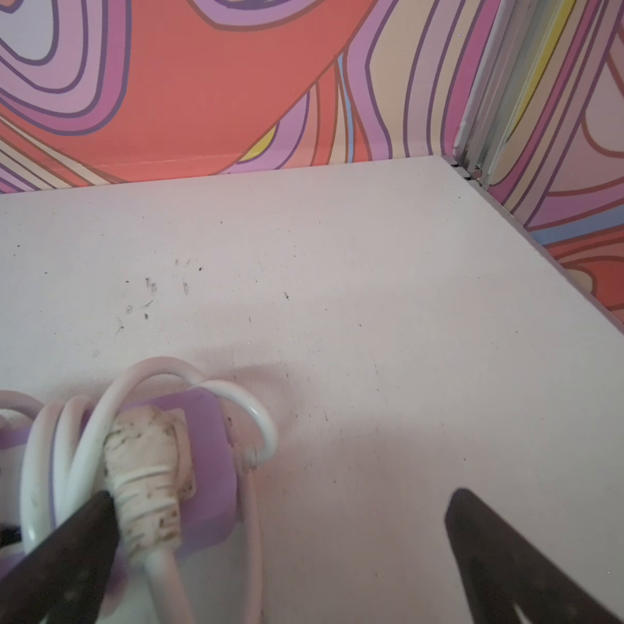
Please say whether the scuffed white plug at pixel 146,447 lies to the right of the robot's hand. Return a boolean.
False

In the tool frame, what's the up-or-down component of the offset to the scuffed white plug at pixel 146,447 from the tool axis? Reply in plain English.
In end-effector coordinates, the vertical delta from the gripper's pointing axis to the scuffed white plug at pixel 146,447 is 0.013m up.

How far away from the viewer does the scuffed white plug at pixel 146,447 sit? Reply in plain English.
The scuffed white plug at pixel 146,447 appears at a camera distance of 0.098m.

